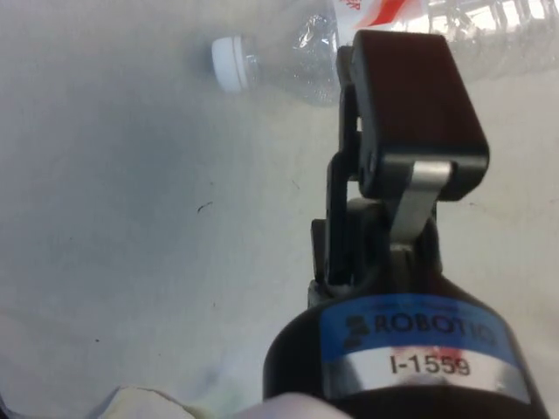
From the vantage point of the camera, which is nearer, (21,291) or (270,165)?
(270,165)

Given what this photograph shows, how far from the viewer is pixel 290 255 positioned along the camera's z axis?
0.480 meters

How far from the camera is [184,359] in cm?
57.4

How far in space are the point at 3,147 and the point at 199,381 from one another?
13.21 inches

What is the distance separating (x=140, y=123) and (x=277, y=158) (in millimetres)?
104

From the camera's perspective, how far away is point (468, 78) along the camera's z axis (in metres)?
0.310

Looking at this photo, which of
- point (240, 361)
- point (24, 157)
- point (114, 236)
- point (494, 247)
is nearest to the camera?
point (24, 157)

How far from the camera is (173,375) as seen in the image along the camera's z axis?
0.593 meters

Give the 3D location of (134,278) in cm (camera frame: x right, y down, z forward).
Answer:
(-13.5, 5.5, 48.9)

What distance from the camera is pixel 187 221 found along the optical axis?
0.446 meters

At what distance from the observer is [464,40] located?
290 millimetres

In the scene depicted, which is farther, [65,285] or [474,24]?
[65,285]

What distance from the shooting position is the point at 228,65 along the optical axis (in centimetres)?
31.1

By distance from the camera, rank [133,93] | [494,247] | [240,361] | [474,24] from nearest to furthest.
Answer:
[474,24] < [133,93] < [494,247] < [240,361]

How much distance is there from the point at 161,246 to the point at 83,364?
0.200 m

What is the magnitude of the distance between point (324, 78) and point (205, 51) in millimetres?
93

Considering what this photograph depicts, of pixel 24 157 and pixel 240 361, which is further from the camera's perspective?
pixel 240 361

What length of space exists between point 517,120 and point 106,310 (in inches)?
15.64

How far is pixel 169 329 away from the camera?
1.769 ft

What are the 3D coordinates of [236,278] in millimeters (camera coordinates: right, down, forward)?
(-42, 56, 496)

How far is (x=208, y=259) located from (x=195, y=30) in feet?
0.682

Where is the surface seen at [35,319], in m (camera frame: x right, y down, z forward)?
(-0.237, 0.098, 0.518)

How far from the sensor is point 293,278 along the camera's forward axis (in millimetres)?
500
